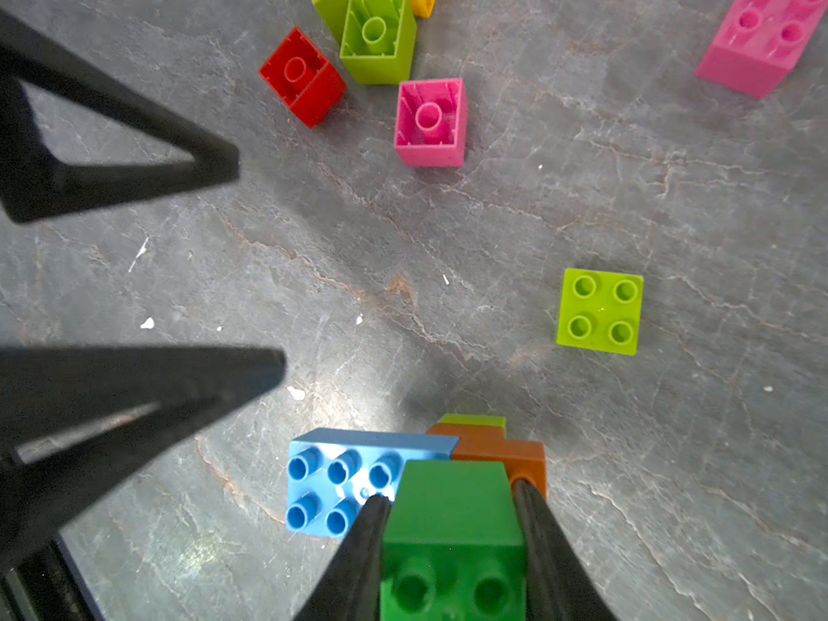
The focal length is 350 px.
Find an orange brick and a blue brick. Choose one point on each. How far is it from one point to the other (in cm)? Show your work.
Orange brick: pixel (499, 448), depth: about 12.6 cm
Blue brick: pixel (338, 477), depth: about 12.6 cm
Gap across the image: about 5.9 cm
Depth gap = 12.6 - 12.6 = 0.0 cm
Straight-line distance = sqrt(gap across the image^2 + depth gap^2) = sqrt(5.9^2 + 0.0^2) = 5.9 cm
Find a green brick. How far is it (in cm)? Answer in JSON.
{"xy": [452, 526], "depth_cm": 7.9}
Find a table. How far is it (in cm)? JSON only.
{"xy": [715, 431], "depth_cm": 15.3}
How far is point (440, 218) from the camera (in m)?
0.19
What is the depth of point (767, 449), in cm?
14.8
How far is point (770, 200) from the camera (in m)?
0.15
